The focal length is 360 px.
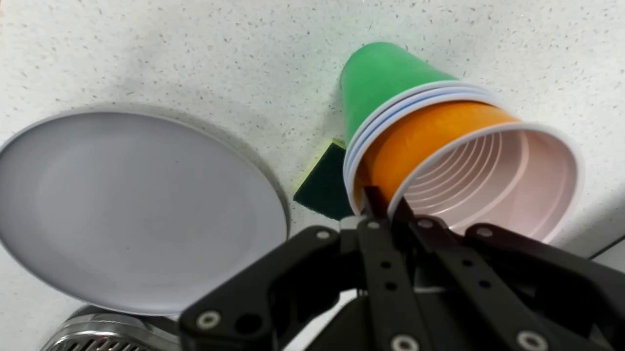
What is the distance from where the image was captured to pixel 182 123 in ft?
0.940

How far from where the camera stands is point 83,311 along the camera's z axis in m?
0.408

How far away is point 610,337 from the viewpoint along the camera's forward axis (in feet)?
0.287

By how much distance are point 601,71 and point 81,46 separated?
0.411 metres

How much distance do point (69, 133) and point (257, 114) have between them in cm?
15.2

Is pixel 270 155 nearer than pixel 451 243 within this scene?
No

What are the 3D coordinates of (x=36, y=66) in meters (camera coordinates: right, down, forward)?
(-0.205, -0.081, 0.264)

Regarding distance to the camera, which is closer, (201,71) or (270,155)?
(201,71)

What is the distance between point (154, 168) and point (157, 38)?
115 mm

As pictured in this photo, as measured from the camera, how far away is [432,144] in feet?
0.455

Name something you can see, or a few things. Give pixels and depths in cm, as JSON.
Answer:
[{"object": "green cup", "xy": [385, 73], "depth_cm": 20.0}, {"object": "orange cup", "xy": [429, 141], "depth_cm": 14.1}]

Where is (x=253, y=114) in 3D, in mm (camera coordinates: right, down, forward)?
(-52, -51, 301)

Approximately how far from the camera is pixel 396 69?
0.655 feet

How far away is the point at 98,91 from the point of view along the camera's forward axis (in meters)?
0.279

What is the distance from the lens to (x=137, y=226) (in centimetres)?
35.8

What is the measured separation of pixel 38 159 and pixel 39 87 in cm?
6.4

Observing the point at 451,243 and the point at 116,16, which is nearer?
the point at 451,243

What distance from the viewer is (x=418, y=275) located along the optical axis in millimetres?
127
